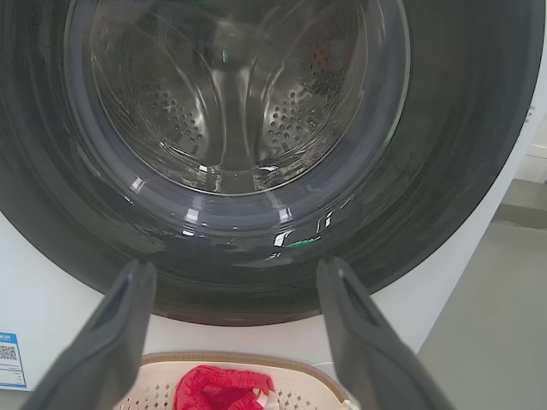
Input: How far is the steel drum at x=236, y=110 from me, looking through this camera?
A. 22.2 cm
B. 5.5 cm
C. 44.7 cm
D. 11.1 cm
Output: C
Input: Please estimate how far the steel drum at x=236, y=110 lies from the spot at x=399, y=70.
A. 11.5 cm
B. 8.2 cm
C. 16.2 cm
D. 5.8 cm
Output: C
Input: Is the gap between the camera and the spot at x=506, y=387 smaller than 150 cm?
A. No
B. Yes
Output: B
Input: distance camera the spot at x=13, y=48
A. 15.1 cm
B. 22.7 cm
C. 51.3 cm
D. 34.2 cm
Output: D
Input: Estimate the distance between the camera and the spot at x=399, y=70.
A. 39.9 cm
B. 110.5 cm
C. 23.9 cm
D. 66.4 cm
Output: A
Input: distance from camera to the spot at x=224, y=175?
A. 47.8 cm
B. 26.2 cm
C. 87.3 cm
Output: A
